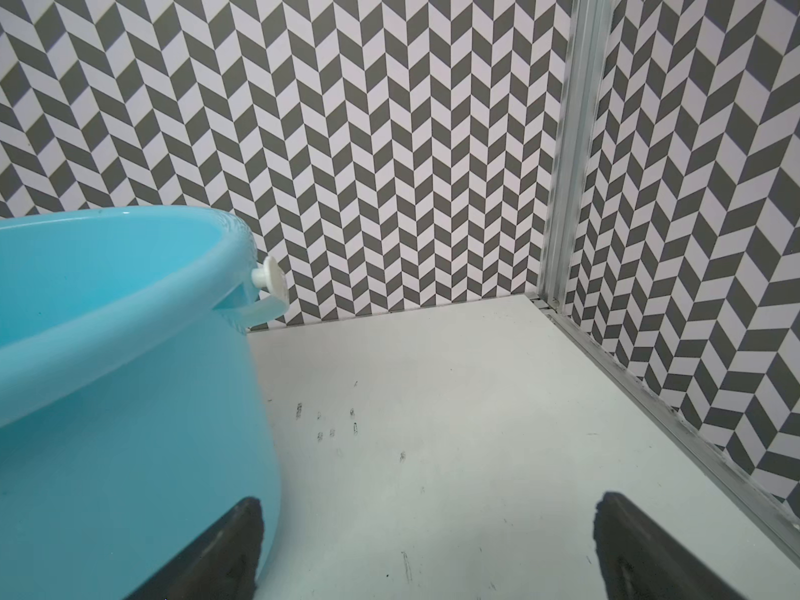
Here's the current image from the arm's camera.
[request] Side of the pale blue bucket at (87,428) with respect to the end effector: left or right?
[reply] left
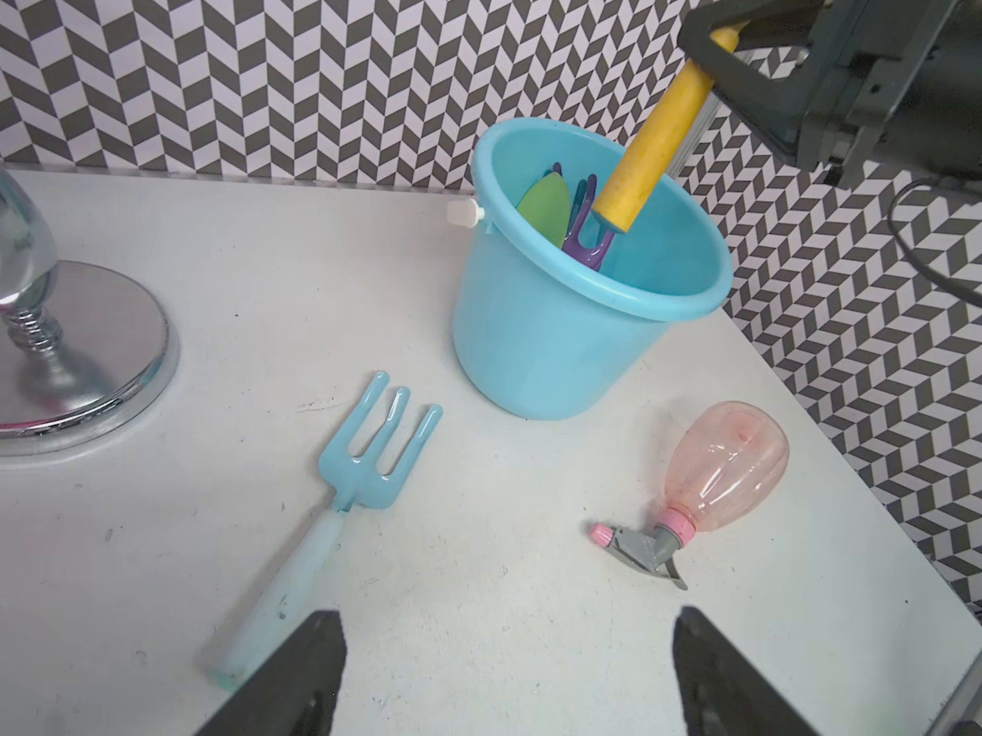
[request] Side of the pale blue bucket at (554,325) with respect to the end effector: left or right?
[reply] right
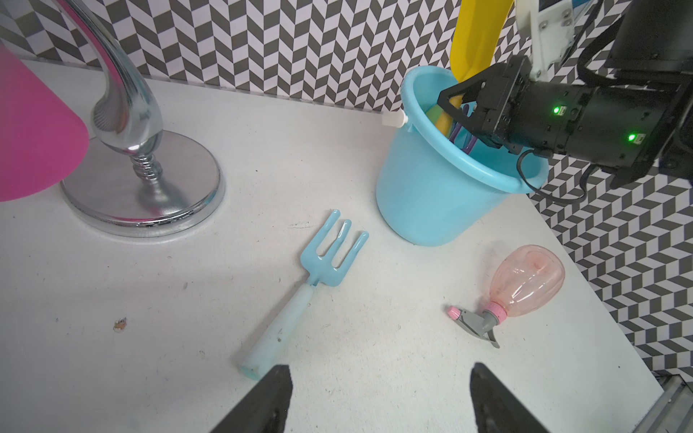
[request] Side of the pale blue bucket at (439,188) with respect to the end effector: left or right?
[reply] right
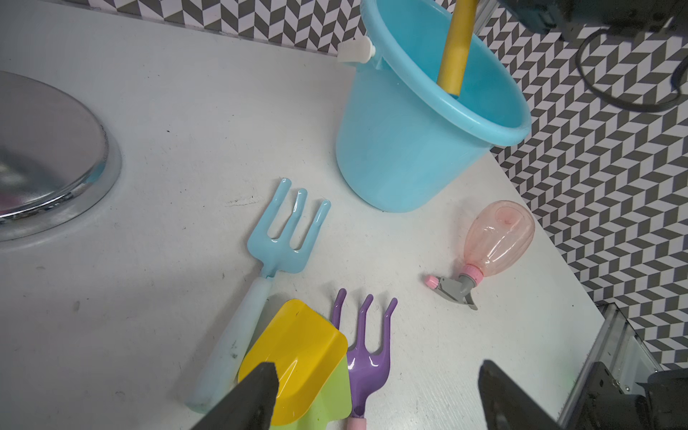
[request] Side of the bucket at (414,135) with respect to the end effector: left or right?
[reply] right
